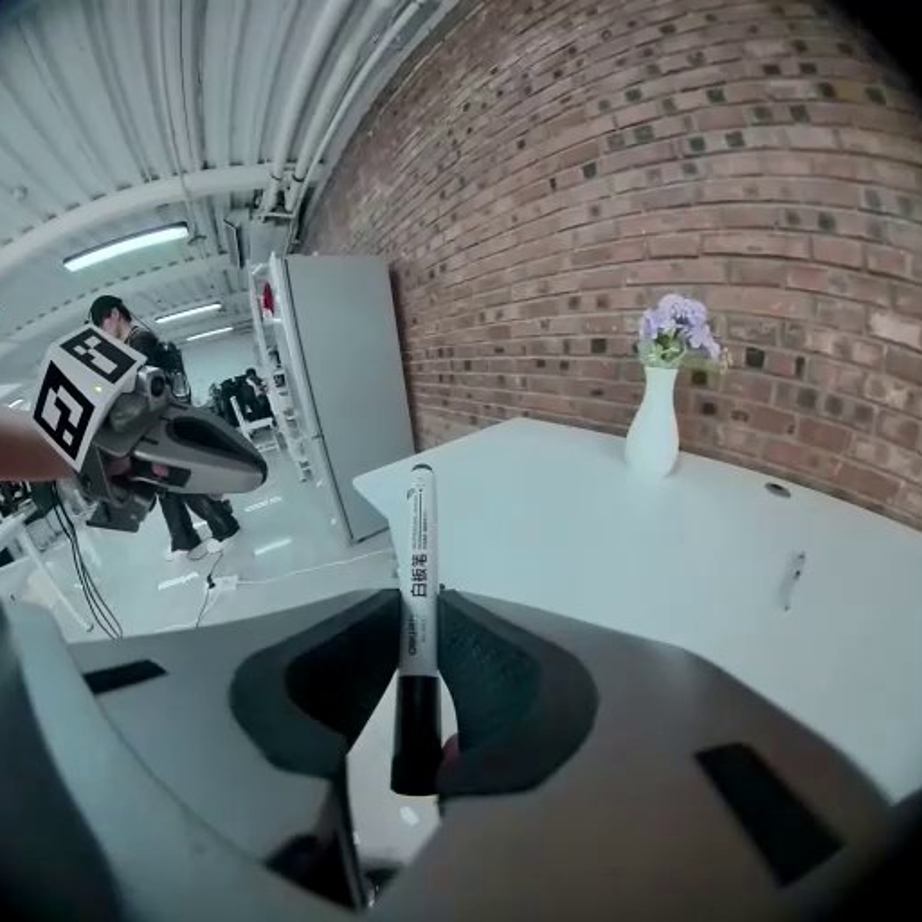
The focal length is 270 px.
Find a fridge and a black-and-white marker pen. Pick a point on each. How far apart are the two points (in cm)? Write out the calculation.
Fridge: pixel (335, 325), depth ≈ 122.6 cm
Black-and-white marker pen: pixel (418, 686), depth ≈ 8.9 cm
Gap across the image ≈ 83.3 cm
Depth gap = 122.6 - 8.9 = 113.7 cm
Distance = √(gap across the image² + depth gap²) = √(83.3² + 113.7²) = 140.9 cm
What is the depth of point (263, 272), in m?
1.181
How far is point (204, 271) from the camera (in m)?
3.002
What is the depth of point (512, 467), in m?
0.600
